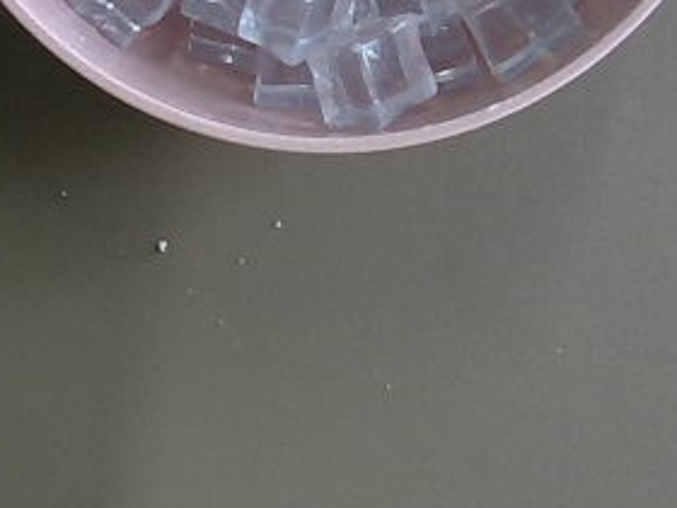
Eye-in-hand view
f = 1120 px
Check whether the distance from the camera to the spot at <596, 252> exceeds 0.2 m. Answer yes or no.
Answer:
Yes
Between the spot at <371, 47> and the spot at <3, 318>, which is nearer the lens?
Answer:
That would be the spot at <371, 47>.
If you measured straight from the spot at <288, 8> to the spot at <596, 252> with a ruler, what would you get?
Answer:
Just about 0.139 m.
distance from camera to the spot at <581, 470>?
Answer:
The camera is 0.362 m from the spot at <581, 470>.
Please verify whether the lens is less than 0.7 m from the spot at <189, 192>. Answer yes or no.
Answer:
Yes
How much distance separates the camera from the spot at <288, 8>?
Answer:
Looks like 0.274 m.
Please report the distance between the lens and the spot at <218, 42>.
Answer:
Maybe 0.307 m.
